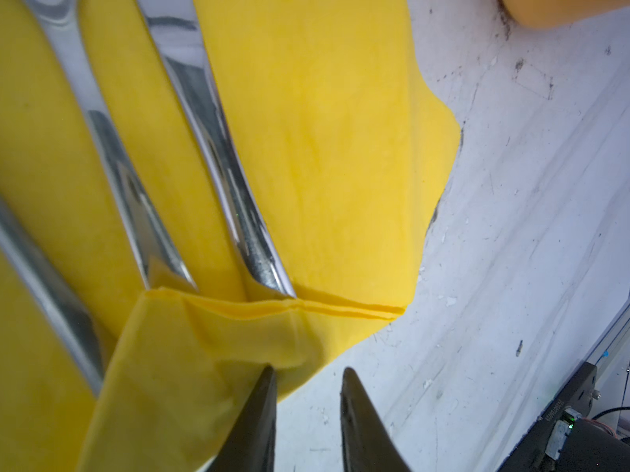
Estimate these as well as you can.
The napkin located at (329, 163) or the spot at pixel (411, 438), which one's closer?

The napkin located at (329, 163)

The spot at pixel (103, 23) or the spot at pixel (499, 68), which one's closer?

The spot at pixel (103, 23)

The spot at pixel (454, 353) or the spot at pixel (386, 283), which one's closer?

The spot at pixel (386, 283)

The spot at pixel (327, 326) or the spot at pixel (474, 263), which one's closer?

The spot at pixel (327, 326)

